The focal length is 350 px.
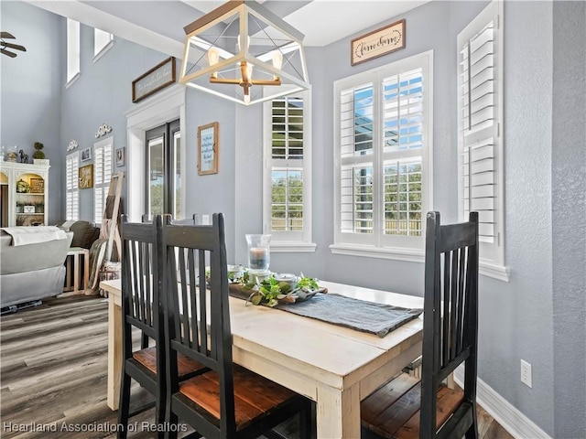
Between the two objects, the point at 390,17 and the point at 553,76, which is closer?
the point at 553,76

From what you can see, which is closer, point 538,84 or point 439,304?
point 439,304

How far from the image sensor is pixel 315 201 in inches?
134

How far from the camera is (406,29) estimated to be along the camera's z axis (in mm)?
2832

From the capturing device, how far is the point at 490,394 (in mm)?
2057

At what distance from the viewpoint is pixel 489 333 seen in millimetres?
2098

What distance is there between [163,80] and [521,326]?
4.31 m

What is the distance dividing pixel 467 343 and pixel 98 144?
246 inches

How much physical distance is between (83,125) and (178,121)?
3201 mm

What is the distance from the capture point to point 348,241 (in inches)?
128

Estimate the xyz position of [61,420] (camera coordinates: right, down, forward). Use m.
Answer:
(-1.29, 1.12, 1.93)

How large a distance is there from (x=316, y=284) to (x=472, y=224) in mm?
834

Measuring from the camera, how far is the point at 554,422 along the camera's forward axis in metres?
1.61

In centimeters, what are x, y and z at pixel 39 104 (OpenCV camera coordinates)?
(-530, -241, 726)

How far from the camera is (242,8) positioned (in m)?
1.40

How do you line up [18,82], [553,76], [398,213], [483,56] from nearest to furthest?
1. [553,76]
2. [483,56]
3. [398,213]
4. [18,82]

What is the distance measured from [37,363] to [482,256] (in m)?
3.27

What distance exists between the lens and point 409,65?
2814 mm

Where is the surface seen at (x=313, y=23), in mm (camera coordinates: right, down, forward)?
(178, -1698, 2998)

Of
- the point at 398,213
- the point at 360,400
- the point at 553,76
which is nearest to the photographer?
the point at 360,400

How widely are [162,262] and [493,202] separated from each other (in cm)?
186

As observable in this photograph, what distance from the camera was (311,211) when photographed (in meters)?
3.40

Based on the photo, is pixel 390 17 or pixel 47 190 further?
pixel 47 190
